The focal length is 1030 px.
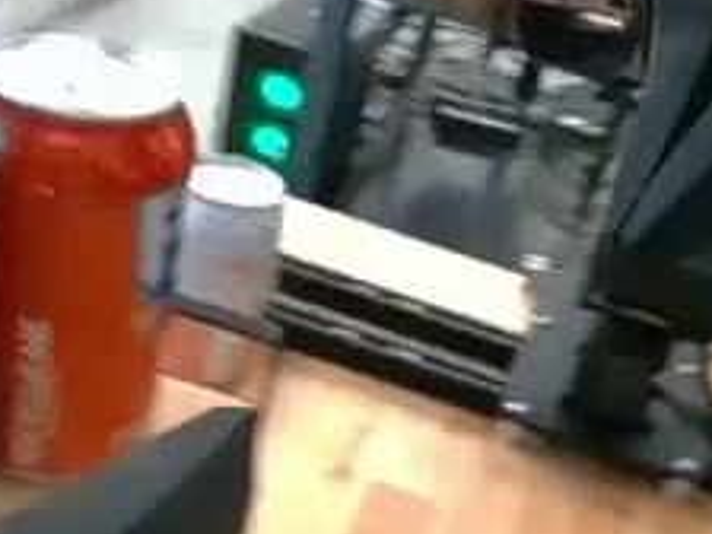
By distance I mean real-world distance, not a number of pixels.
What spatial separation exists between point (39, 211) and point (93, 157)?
0.02m

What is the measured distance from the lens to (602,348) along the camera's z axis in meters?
0.61

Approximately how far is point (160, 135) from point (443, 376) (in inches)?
15.60

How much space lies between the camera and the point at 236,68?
7.136 feet

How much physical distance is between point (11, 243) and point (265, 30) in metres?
1.93

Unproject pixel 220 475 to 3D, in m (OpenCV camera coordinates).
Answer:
(-0.012, 0.020, 0.099)

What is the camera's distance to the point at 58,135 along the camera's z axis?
0.873 ft

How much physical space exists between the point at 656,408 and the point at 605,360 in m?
0.06

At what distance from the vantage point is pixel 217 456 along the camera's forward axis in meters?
0.10

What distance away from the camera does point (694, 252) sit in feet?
0.69

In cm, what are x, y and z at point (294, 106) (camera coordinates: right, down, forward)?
(-11.7, -32.7, 214.1)

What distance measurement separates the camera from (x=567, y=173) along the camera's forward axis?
2.76 meters

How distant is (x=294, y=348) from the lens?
2.180 feet

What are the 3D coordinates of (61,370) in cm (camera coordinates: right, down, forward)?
(-8.0, 2.9, 29.8)

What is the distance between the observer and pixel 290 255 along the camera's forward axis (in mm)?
728

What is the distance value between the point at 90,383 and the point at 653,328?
0.38 meters

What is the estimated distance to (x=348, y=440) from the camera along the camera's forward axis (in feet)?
1.96

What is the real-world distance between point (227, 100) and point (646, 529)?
1.76 metres
